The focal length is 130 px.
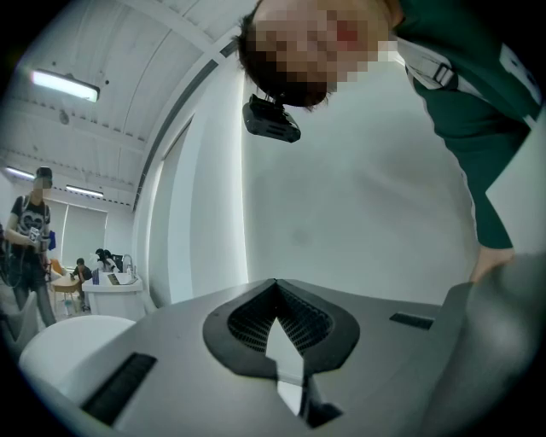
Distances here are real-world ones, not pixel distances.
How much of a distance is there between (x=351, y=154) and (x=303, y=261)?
0.916ft

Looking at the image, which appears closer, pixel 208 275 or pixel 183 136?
pixel 208 275

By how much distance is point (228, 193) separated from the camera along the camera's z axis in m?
0.409

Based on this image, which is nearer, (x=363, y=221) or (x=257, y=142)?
(x=363, y=221)

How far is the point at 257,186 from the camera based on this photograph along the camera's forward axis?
407 mm

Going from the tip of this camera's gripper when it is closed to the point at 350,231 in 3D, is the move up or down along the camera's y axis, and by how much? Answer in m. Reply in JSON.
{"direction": "up", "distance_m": 0.025}

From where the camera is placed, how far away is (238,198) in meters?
0.434

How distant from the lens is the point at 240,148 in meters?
0.499

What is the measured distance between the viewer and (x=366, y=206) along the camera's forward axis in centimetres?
23.3

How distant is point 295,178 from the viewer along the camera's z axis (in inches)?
13.15

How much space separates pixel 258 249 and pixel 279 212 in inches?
4.88

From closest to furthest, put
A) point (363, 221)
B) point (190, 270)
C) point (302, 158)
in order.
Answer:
point (363, 221), point (190, 270), point (302, 158)

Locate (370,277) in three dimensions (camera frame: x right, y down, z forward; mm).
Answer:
(193, 118, 206)

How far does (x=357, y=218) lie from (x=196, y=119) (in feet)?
2.522

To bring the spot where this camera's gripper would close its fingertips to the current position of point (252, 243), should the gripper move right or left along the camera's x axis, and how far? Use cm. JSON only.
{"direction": "left", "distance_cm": 6.9}

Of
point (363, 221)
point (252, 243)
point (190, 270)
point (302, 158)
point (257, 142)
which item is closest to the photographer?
point (363, 221)

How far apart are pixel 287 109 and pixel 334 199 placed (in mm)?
394

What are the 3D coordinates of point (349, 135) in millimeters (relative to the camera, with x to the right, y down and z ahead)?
(195, -213, 268)

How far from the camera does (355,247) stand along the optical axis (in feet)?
0.765

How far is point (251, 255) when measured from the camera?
0.378m

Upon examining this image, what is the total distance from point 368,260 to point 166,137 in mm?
2395

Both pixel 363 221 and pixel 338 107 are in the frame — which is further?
pixel 338 107

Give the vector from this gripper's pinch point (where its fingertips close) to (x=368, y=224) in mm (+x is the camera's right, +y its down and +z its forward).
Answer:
(185, -40, 115)

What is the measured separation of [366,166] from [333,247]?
0.199 meters

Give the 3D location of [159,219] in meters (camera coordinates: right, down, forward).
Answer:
(-1.148, 0.016, 1.046)

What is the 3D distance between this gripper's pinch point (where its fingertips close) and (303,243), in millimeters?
196

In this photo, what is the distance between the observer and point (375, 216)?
0.220 metres
